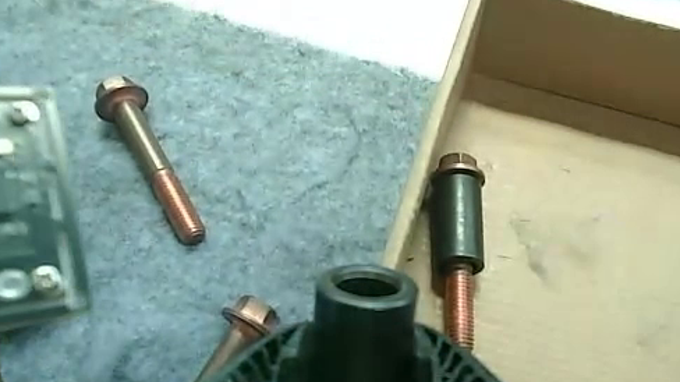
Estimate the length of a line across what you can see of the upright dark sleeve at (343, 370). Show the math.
True size ≈ 2.1 cm
Edge pixels: (305, 370), (415, 370)
Apparent size = 415 − 305 = 110 px
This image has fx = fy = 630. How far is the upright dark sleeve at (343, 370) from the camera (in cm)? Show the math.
Depth = focal length × true size / apparent size = 630 × 2.1 / 110 = 12.0 cm
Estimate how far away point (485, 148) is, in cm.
25.9
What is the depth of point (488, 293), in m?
0.227
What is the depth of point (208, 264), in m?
0.225
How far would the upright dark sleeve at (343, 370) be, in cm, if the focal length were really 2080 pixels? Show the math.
Depth = focal length × true size / apparent size = 2080 × 2.1 / 110 = 39.7 cm
